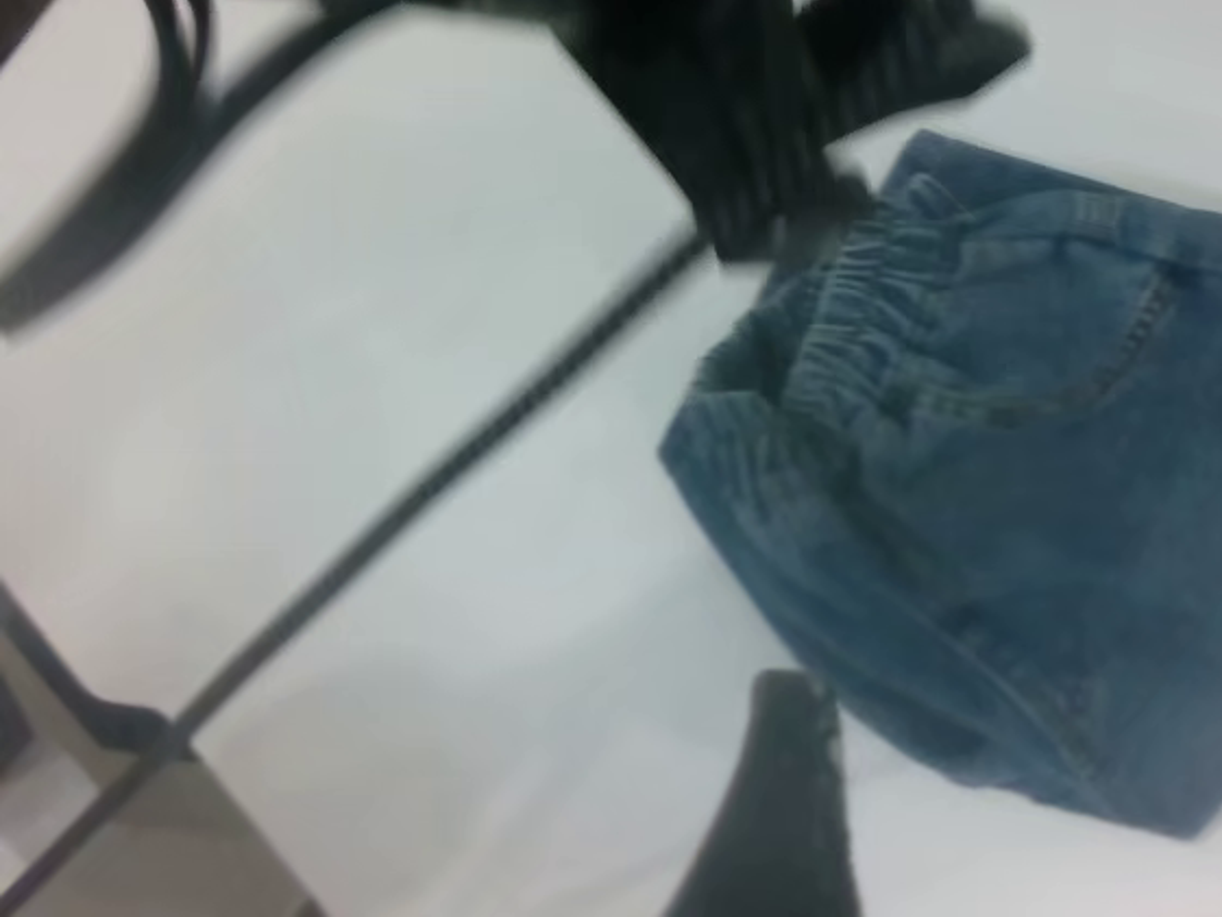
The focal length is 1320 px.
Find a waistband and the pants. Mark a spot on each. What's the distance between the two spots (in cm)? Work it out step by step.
Waistband: at (872, 297), depth ≈ 53.3 cm
Pants: at (1090, 504), depth ≈ 47.4 cm
Difference across the image ≈ 10.5 cm
Depth difference = 53.3 − 47.4 = 5.9 cm
Distance = √(difference across the image² + depth difference²) = √(10.5² + 5.9²) = 12.0 cm
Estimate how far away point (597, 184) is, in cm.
66.0
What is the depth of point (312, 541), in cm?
66.5
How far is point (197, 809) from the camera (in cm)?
64.3
